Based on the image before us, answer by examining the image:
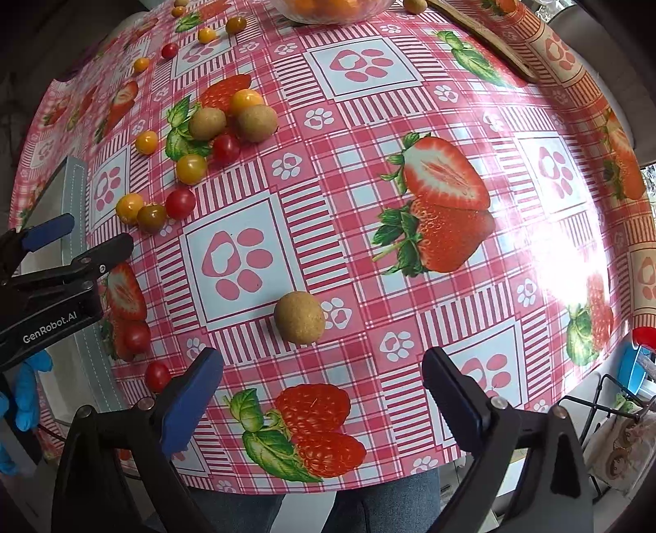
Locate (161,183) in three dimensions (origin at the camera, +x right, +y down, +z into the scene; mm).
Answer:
(-125, -76, 158)

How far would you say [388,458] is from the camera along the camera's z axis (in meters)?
0.133

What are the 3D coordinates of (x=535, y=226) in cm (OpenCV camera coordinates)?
(14.7, -3.7, 12.4)

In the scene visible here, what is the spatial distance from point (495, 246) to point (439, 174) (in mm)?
57

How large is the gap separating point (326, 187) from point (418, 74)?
0.403 ft

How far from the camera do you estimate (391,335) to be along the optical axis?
0.138 meters

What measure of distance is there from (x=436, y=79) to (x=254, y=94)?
0.135 m

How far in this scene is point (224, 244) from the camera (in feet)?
0.493

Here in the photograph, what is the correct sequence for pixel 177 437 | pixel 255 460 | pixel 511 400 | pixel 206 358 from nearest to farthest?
pixel 177 437, pixel 206 358, pixel 511 400, pixel 255 460

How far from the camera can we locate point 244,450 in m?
0.149

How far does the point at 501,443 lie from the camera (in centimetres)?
4.4

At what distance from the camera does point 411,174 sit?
13.6 cm

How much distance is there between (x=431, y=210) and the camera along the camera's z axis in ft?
0.440

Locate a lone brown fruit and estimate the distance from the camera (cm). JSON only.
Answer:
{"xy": [299, 317], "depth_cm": 12.3}

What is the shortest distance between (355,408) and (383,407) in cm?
1.7

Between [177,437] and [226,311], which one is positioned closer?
[177,437]

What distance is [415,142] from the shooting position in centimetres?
13.4
